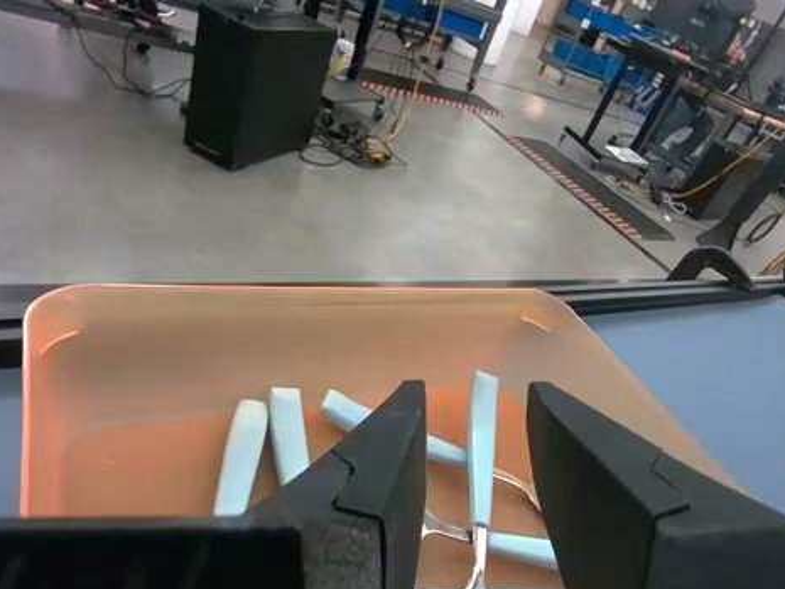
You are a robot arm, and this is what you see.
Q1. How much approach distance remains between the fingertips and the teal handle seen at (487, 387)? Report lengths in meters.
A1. 0.176 metres.

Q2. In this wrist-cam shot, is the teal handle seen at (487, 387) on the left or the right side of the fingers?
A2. Right.

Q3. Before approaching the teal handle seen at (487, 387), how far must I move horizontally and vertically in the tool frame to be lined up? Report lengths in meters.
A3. 0.021 metres right / 0.090 metres down.

